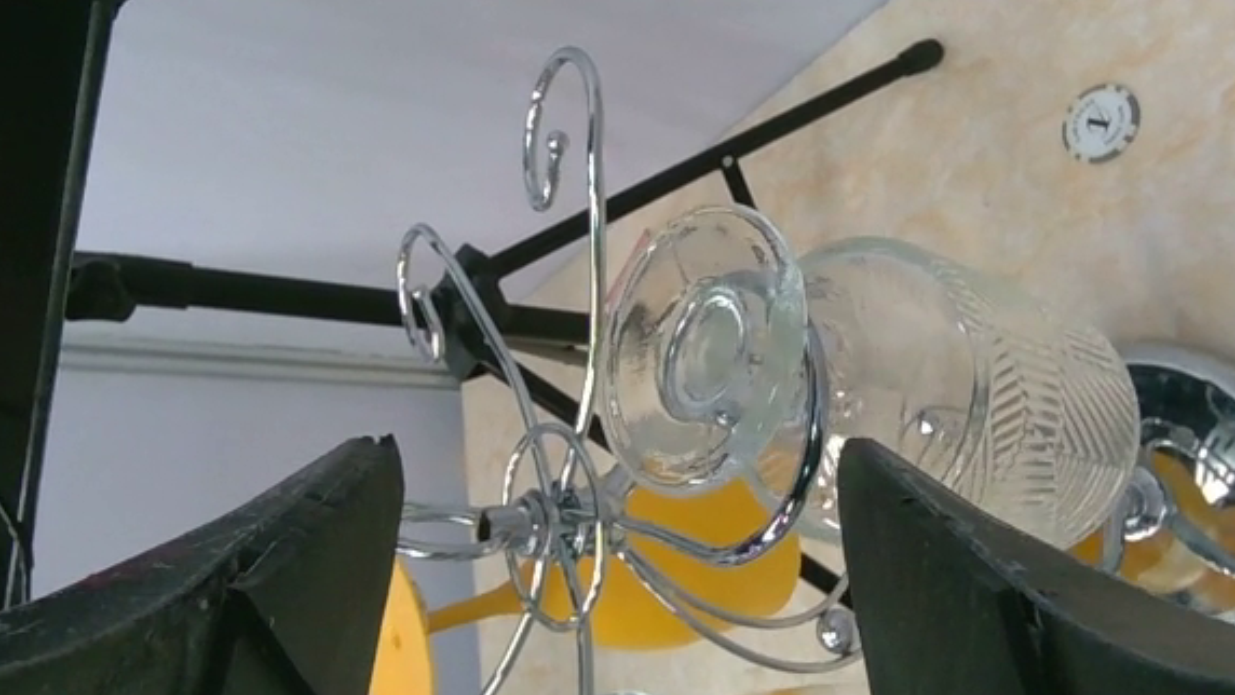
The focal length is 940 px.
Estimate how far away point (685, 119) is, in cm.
72.1
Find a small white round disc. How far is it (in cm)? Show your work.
Position in the image: (1104, 113)
Endpoints: (1077, 99), (1126, 148)
Apparent size = sqrt((1126 - 1077)**2 + (148 - 99)**2) = 69 px
True size ~ 3.7 cm
Distance from the camera = focal length * true size / apparent size = 940 * 3.7 / 69 = 50.4 cm
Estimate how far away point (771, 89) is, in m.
0.694
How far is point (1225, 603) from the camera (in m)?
0.393
